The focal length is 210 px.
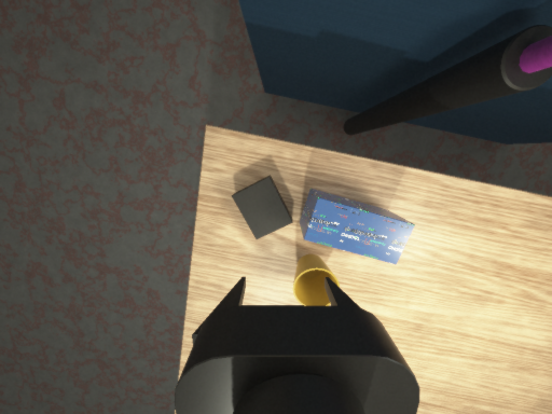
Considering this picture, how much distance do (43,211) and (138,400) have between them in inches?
65.81

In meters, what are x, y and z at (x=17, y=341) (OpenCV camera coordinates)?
(-2.005, 1.043, 1.630)

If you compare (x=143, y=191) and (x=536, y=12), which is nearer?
(x=536, y=12)

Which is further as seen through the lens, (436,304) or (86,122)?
(86,122)

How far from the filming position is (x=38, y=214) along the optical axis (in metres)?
1.360

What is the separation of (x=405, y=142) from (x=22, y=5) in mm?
2147

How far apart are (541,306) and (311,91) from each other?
3.244 ft

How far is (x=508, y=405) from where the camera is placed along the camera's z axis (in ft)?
1.732

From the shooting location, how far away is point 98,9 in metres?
1.070

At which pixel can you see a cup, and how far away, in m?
[312,280], 0.442 m

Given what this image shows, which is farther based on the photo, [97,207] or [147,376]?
[147,376]

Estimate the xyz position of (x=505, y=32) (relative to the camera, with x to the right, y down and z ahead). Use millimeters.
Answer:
(426, -324, 390)

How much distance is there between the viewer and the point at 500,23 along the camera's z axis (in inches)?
14.58

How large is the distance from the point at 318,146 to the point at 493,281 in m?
0.941

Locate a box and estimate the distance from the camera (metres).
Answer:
[262, 207], 0.384 metres

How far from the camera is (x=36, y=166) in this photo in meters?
1.282

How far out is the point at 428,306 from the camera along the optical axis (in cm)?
46.3

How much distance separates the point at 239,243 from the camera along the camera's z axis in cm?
43.8

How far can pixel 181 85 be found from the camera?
1148 millimetres
